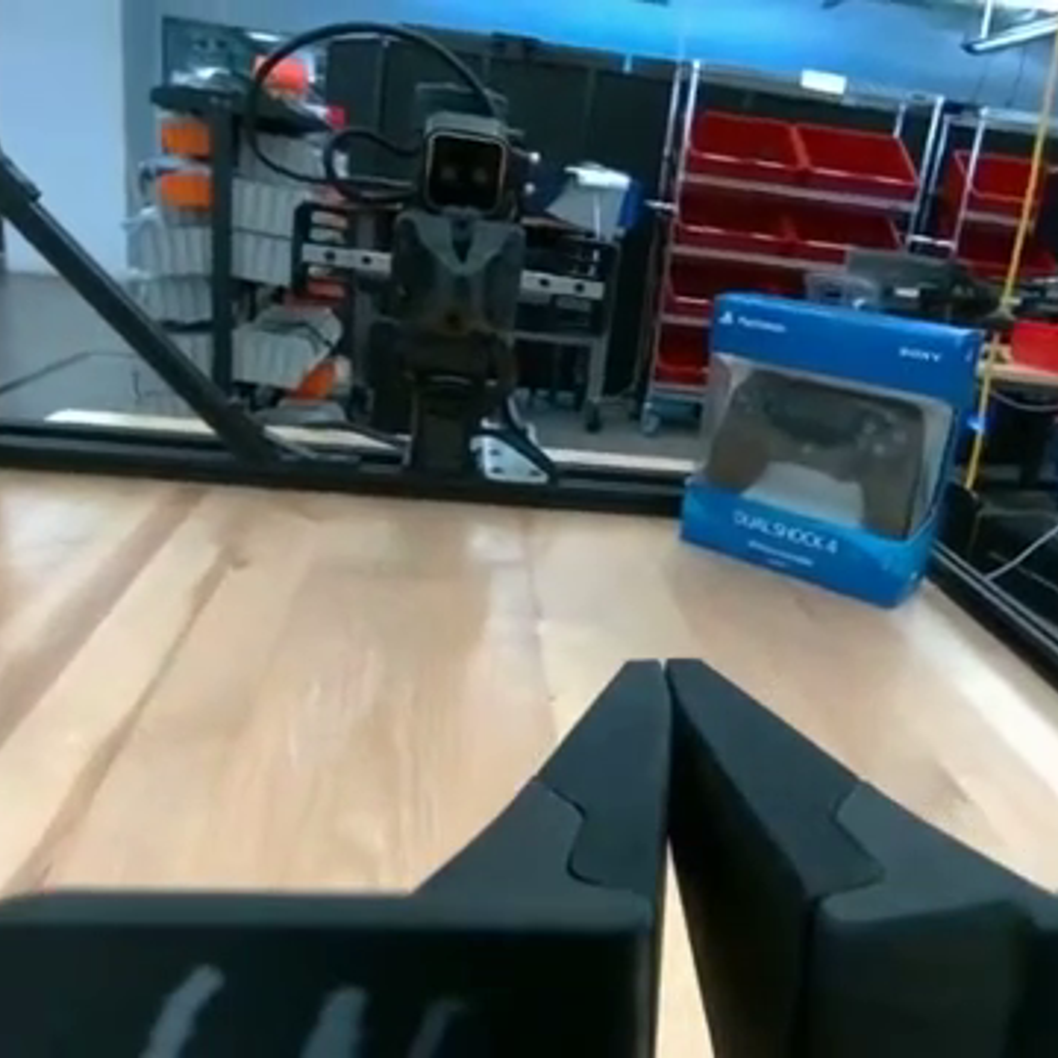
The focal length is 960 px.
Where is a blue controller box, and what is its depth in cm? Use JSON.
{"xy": [839, 407], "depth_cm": 63.5}
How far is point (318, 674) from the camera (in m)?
0.47
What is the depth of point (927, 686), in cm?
53.3
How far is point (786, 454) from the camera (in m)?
0.67
